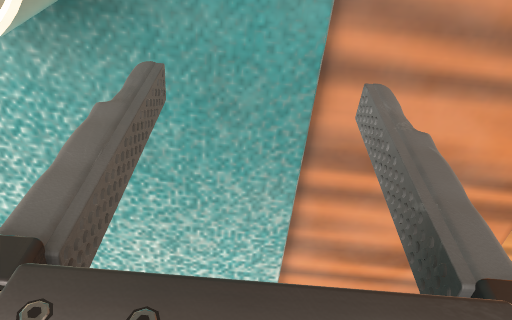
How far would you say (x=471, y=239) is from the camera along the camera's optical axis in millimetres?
91

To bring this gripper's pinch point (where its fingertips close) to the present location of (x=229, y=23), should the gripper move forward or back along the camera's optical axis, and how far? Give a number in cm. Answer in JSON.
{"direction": "forward", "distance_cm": 3.2}

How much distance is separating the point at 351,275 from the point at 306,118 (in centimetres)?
15.8

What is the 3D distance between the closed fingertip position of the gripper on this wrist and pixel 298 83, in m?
0.056

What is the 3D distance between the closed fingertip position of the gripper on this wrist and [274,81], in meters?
0.052

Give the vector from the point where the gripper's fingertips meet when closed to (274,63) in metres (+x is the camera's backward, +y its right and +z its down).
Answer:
(-0.044, 0.007, -0.022)

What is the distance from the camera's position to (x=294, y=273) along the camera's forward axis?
0.322 meters

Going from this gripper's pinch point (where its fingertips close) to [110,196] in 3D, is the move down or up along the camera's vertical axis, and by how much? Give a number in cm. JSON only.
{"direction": "down", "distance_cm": 3.8}

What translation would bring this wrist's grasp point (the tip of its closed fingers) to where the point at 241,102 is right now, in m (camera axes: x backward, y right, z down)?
(-0.058, -0.011, -0.004)

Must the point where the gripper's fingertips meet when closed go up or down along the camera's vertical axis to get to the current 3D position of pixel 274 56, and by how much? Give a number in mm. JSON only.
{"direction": "up", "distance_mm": 26}

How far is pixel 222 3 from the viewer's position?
193 millimetres

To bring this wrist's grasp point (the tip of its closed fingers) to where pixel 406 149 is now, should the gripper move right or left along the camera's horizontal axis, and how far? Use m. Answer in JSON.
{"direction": "right", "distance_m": 0.043}

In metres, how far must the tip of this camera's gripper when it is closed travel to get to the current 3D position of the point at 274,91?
0.054

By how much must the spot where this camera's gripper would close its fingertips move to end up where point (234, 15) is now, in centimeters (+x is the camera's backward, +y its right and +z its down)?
(-3.0, -1.4, -4.3)

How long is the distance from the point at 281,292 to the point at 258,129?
6.89 inches

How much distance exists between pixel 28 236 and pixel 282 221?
0.208m

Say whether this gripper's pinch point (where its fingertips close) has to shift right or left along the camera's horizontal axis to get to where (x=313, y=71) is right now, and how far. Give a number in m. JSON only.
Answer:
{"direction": "right", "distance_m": 0.028}

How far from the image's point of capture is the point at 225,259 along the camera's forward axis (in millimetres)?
300

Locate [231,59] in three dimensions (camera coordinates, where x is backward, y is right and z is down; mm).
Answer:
(-209, -13, -53)

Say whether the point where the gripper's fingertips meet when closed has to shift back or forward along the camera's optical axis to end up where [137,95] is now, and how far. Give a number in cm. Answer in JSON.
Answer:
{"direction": "back", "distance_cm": 3.1}
